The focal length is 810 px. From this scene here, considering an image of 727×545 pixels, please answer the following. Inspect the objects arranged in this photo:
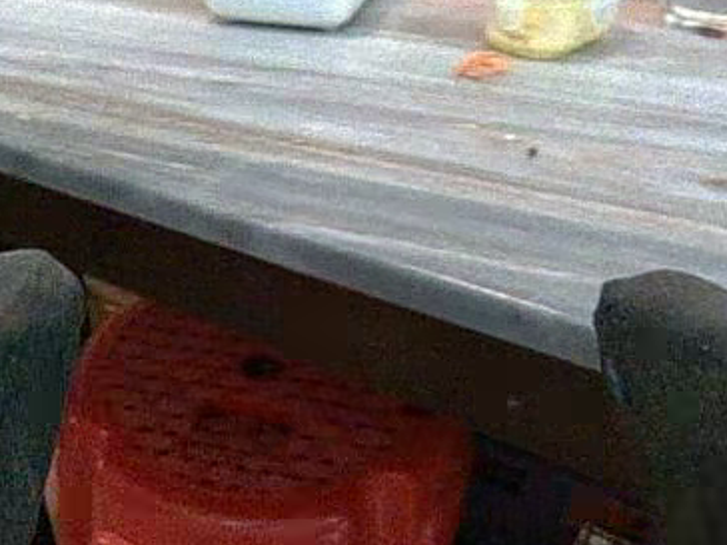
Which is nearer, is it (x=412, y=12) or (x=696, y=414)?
(x=696, y=414)

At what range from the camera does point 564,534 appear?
3.081ft

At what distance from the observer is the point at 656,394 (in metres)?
0.09

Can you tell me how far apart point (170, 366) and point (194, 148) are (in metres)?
0.30

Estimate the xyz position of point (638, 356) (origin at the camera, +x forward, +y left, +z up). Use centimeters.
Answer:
(9.8, -3.1, -1.0)

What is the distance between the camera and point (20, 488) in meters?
0.08

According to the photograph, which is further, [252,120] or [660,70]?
[660,70]

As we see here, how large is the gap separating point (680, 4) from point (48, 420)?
1.629 ft

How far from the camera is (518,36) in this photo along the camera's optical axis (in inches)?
17.03

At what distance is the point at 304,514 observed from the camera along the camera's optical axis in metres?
0.51

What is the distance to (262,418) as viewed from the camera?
0.56m

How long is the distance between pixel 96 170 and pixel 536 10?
0.804ft

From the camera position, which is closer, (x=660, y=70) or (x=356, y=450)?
(x=660, y=70)

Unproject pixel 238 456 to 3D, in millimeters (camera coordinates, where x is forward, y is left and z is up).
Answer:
(532, 82, -120)

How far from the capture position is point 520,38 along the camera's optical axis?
1.418 ft

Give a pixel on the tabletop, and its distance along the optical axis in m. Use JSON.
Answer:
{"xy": [304, 122], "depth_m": 0.354}

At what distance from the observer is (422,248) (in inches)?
10.62

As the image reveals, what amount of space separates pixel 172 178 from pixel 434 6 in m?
0.27
